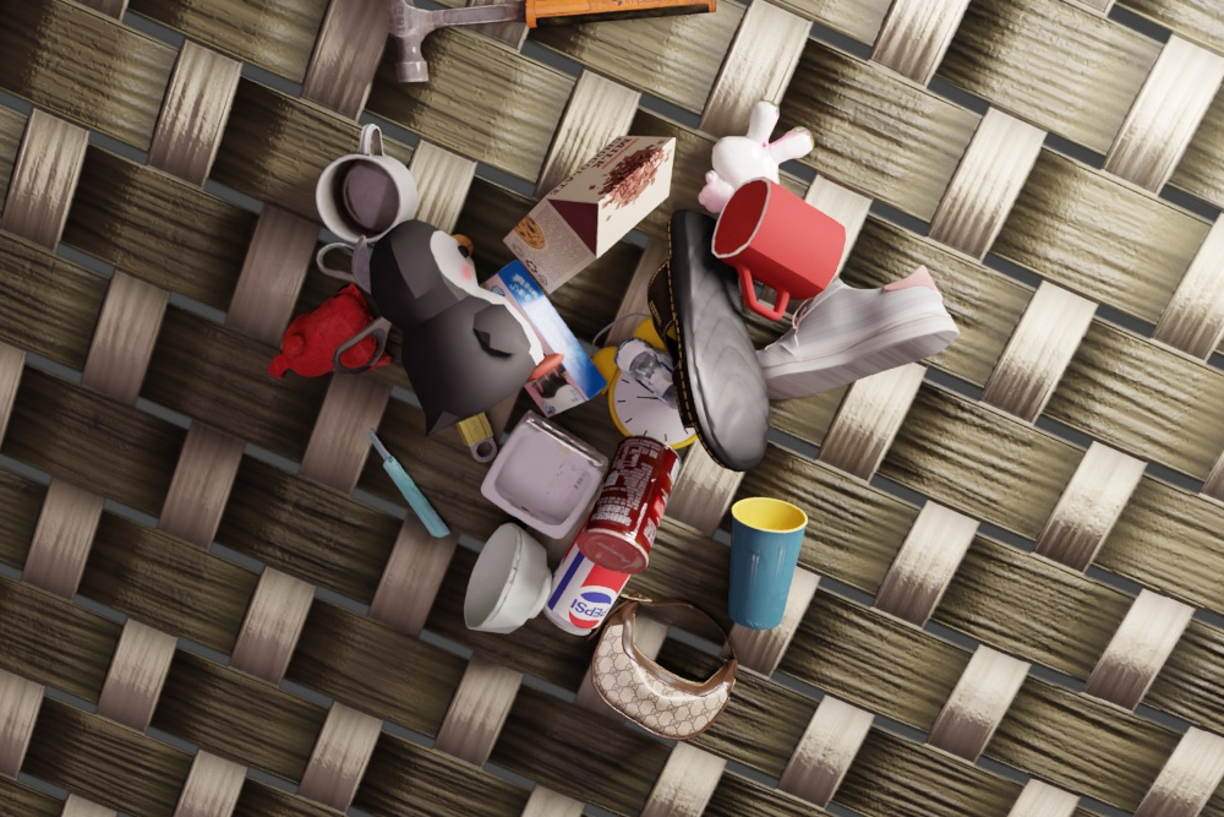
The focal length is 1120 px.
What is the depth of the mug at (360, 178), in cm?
109.7
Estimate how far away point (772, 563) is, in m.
1.133
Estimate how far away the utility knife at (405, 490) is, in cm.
120.1
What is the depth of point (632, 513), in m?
1.076
